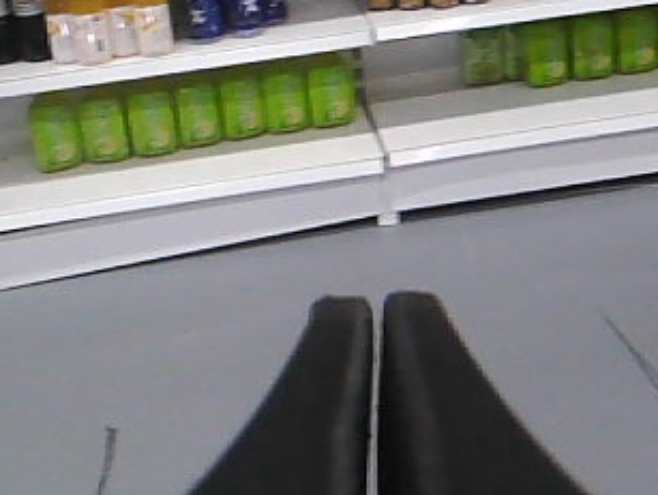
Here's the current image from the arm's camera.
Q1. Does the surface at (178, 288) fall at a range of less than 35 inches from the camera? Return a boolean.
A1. False

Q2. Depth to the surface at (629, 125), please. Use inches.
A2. 87.1

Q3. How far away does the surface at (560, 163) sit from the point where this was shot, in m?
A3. 2.244

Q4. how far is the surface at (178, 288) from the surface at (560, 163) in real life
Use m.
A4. 0.836

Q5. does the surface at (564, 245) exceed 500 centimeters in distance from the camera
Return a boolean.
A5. False

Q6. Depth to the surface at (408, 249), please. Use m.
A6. 2.155

